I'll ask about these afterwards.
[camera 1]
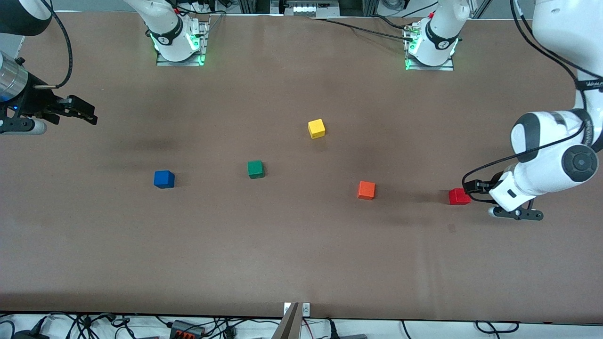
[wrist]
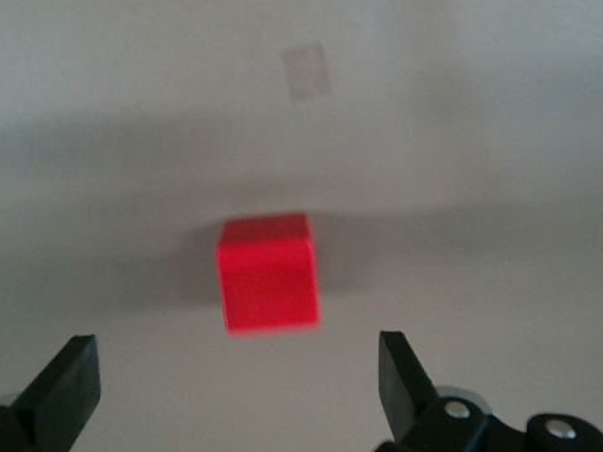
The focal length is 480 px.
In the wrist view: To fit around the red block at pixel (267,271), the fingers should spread 0.050 m.
